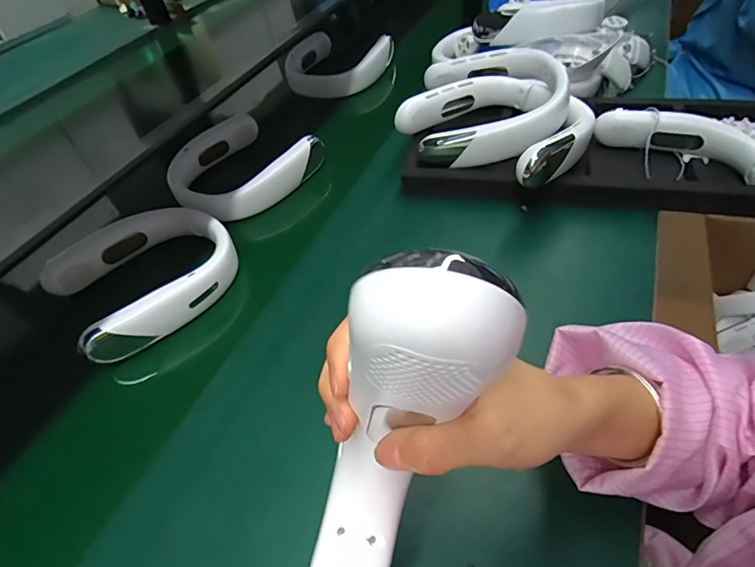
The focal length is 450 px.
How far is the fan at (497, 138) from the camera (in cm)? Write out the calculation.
Edges: (395, 127), (569, 90)
Real size: about 23.7 cm
Size in the image = sqrt((569 - 395)^2 + (127 - 90)^2) = 178 px
Distance = focal length * real size / size in the image = 450 * 23.7 / 178 = 59.9 cm
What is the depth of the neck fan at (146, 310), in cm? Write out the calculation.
Edges: (78, 344), (236, 250)
Real size: about 22.3 cm
Size in the image = sqrt((236 - 78)^2 + (344 - 250)^2) = 184 px
Distance = focal length * real size / size in the image = 450 * 22.3 / 184 = 54.5 cm
